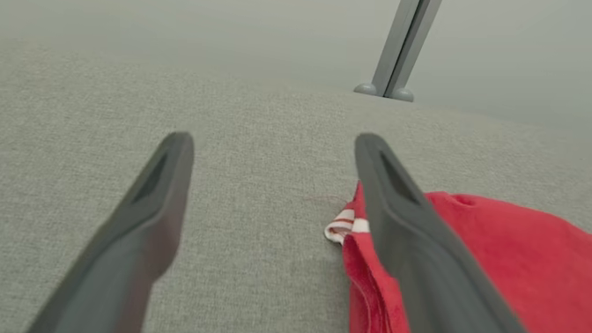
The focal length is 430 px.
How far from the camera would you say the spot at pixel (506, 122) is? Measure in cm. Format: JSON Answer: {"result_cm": 47.1}
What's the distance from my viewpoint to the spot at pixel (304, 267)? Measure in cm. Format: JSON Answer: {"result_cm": 24.6}
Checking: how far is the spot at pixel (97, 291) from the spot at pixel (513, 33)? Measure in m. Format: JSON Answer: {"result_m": 0.791}
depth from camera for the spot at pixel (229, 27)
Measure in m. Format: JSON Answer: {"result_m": 0.695}
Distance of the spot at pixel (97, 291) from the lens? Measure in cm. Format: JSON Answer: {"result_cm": 6.5}
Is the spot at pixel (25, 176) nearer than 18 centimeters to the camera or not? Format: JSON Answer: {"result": false}
